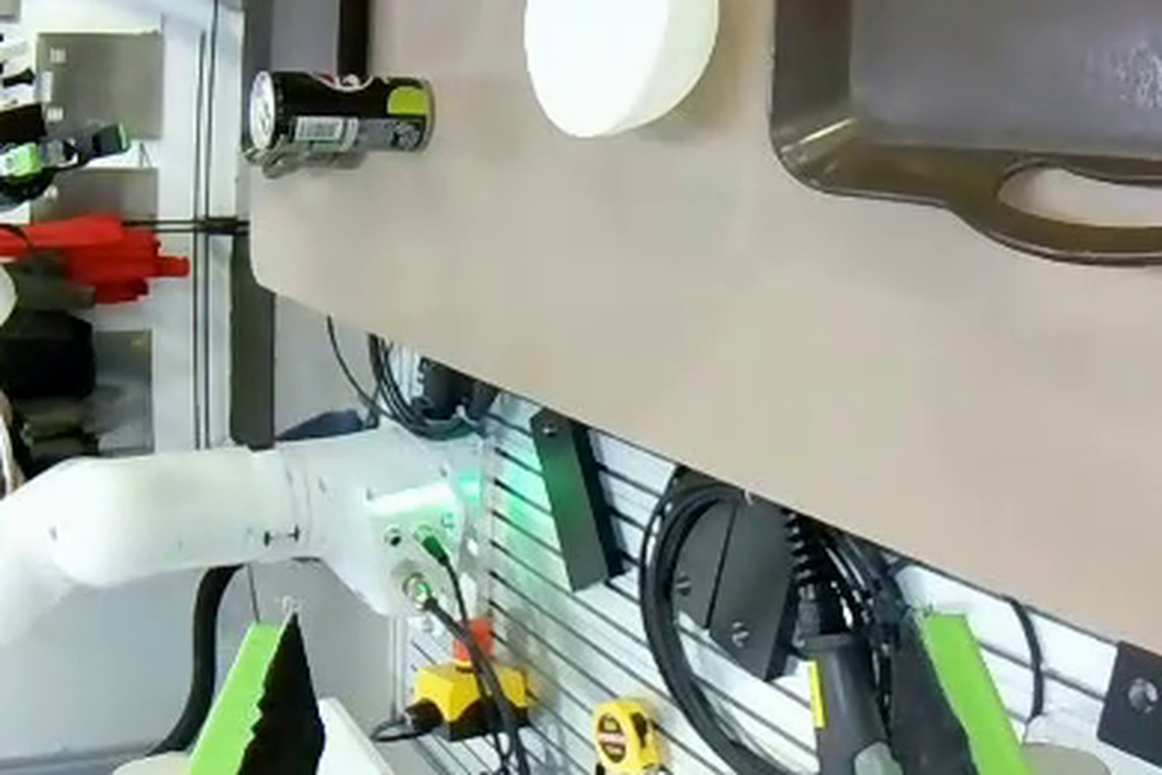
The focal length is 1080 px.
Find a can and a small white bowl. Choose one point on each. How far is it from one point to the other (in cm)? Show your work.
Can: at (305, 114), depth ≈ 66.7 cm
Small white bowl: at (621, 4), depth ≈ 45.4 cm
Gap across the image ≈ 19.5 cm
Depth gap = 66.7 − 45.4 = 21.3 cm
Total distance = √(gap across the image² + depth gap²) = √(19.5² + 21.3²) = 28.9 cm
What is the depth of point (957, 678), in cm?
11.2
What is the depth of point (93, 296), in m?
3.949
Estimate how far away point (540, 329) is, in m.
0.615
